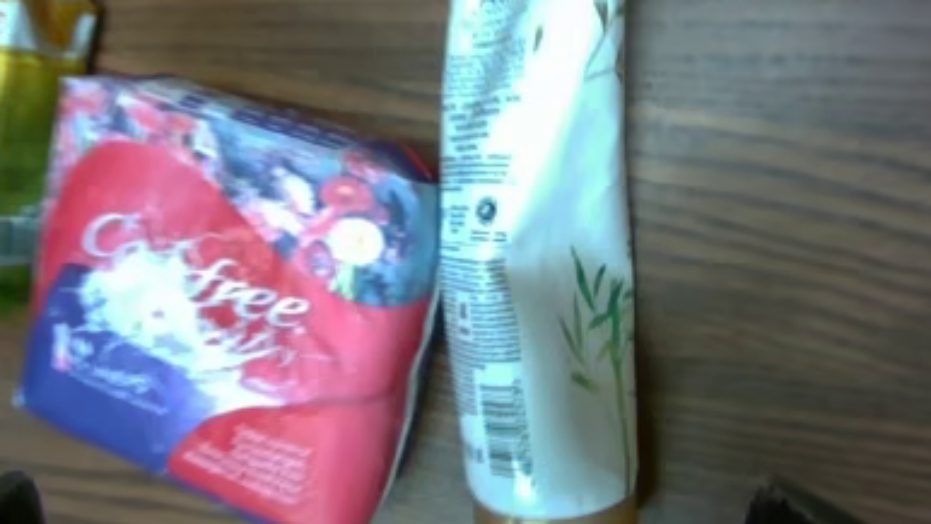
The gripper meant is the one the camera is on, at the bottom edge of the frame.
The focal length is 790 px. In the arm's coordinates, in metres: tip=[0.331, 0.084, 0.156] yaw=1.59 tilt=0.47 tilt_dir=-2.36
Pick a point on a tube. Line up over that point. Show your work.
Tube: pixel (536, 225)
Where the gripper would land: (542, 323)
Error right in the image ≈ -0.003 m
Error up in the image ≈ 0.026 m
Image right, in the arm's axes = (cos(yaw), sin(yaw)) = (cos(1.59), sin(1.59)) = (-0.019, 1.000)
Image up, in the arm's axes = (-sin(yaw), cos(yaw)) = (-1.000, -0.019)
Move = error right × image right + error up × image up = -0.003 × (-0.019, 1.000) + 0.026 × (-1.000, -0.019) = (-0.026, -0.003) m
New position = tip + move = (0.331, 0.084) + (-0.026, -0.003) = (0.305, 0.081) m
Length of the move = √((-0.026)² + (-0.003)²) = 0.026 m
Already lined up (within 0.02 m)? 0.026 ≥ 0.02, so no
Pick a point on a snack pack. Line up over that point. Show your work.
Snack pack: pixel (232, 327)
Where the gripper would land: (542, 323)
Error right in the image ≈ -0.085 m
Error up in the image ≈ -0.004 m
Image right, in the arm's axes = (cos(yaw), sin(yaw)) = (cos(1.59), sin(1.59)) = (-0.019, 1.000)
Image up, in the arm's axes = (-sin(yaw), cos(yaw)) = (-1.000, -0.019)
Move = error right × image right + error up × image up = -0.085 × (-0.019, 1.000) + (-0.004) × (-1.000, -0.019) = (0.006, -0.085) m
New position = tip + move = (0.331, 0.084) + (0.006, -0.085) = (0.337, -0.001) m
Length of the move = √(0.006² + (-0.085)²) = 0.085 m
Already lined up (within 0.02 m)? 0.085 ≥ 0.02, so no
